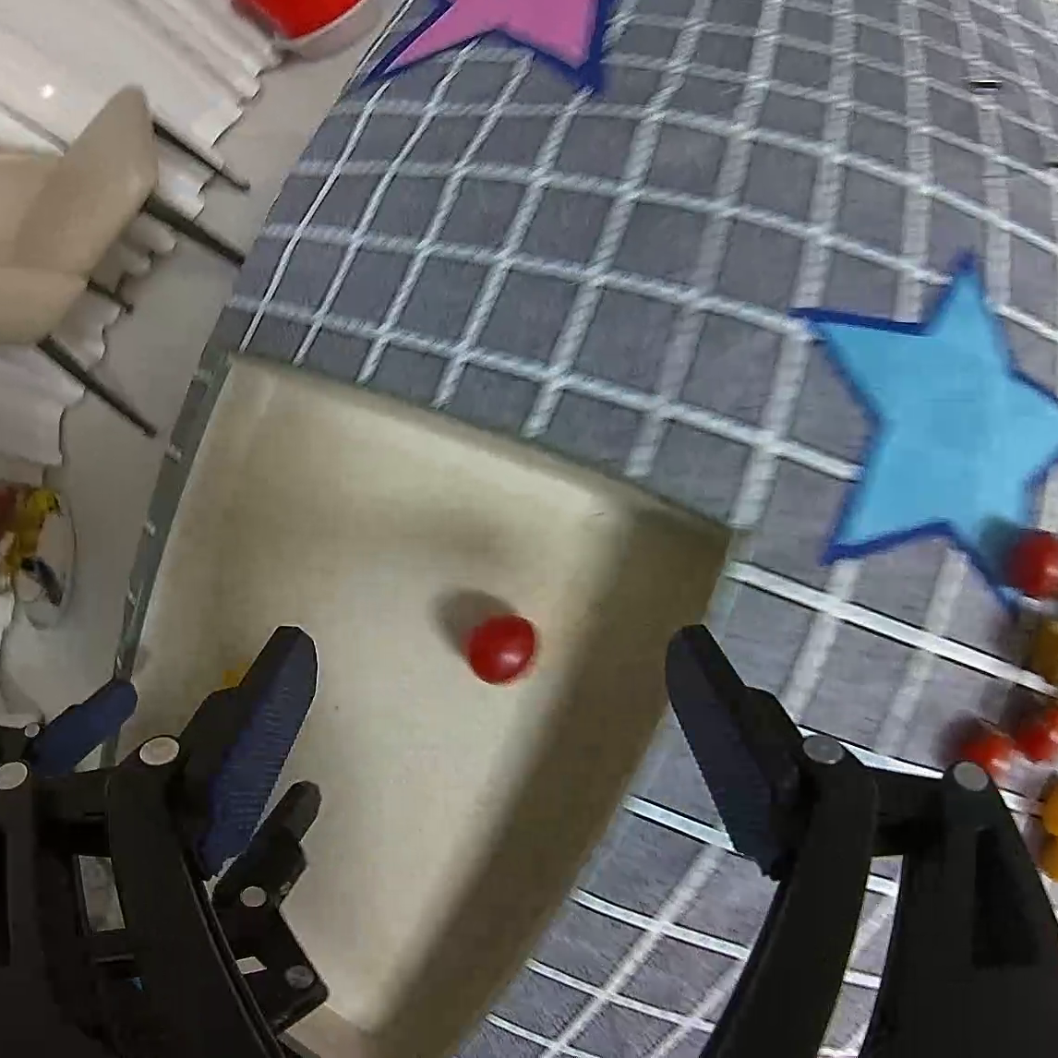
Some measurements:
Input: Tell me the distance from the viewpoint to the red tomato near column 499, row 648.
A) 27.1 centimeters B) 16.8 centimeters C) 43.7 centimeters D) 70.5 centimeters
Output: B
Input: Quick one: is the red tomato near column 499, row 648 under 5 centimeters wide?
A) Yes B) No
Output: A
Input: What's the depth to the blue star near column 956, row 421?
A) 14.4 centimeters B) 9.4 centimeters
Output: A
